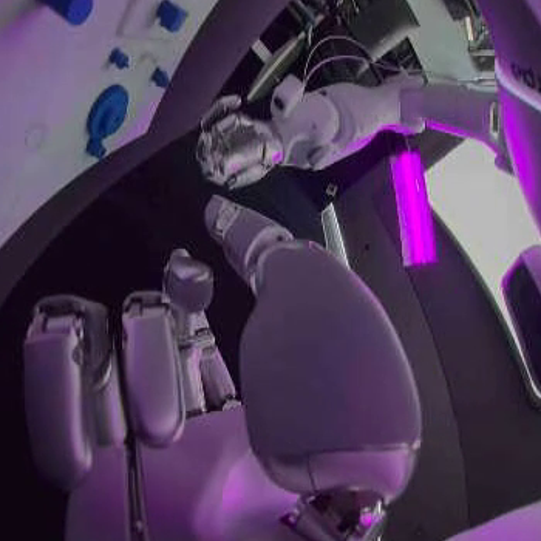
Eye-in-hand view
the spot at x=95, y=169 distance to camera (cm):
24.8
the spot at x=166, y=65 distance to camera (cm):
23.3
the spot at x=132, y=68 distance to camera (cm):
17.1
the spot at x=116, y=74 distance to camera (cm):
15.3
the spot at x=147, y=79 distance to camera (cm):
21.9
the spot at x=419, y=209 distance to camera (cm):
68.6
